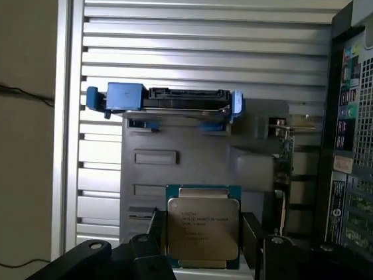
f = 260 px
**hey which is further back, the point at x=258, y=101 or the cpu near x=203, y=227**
point at x=258, y=101

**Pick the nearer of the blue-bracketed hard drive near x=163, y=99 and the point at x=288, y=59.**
blue-bracketed hard drive near x=163, y=99

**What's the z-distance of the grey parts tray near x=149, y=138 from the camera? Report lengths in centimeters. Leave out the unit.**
34.0

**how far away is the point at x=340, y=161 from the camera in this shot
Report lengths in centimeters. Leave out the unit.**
30.6

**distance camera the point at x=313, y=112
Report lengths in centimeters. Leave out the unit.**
34.0

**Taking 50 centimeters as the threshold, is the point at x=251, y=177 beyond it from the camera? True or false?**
false

